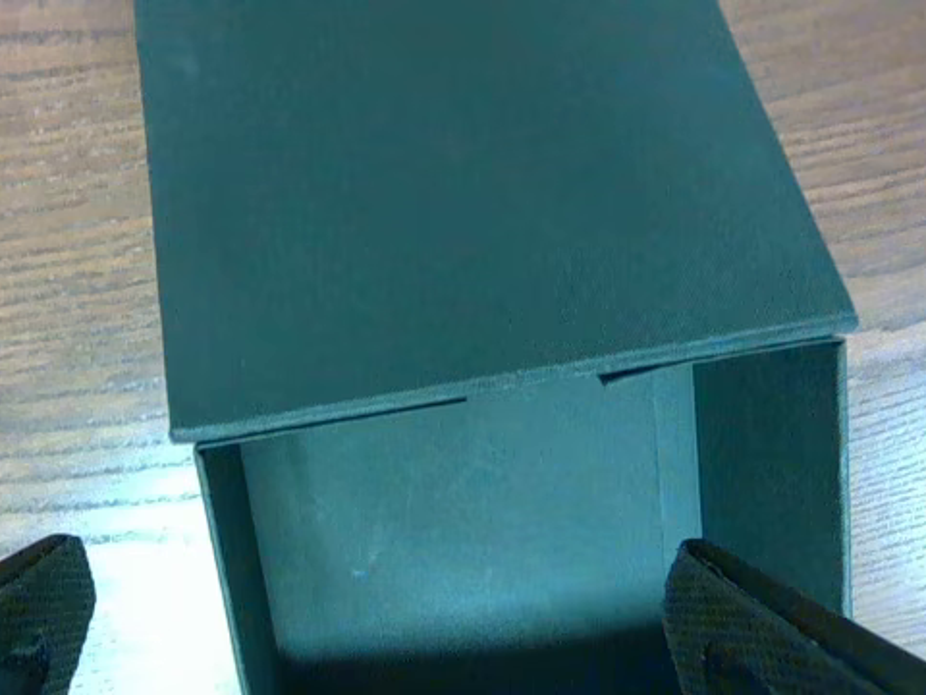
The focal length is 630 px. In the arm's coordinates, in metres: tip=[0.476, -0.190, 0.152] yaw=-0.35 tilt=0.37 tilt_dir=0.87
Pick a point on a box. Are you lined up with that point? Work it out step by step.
Box: pixel (508, 309)
Spot straight below the gripper: (318, 388)
Gap right in the image ≈ 0.050 m
Gap up in the image ≈ 0.036 m
Image right, in the arm's axes = (cos(yaw), sin(yaw)) = (cos(-0.35), sin(-0.35)) = (0.939, -0.343)
Image up, in the arm's axes = (-sin(yaw), cos(yaw)) = (0.343, 0.939)
Move = gap right × image right + gap up × image up = 0.050 × (0.939, -0.343) + 0.036 × (0.343, 0.939) = (0.059, 0.017) m
Target = tip + move = (0.476, -0.190) + (0.059, 0.017) = (0.535, -0.173) m
Distance to move = √(0.059² + 0.017²) = 0.061 m
Lined up (within 0.02 m)? 0.061 ≥ 0.02, so no
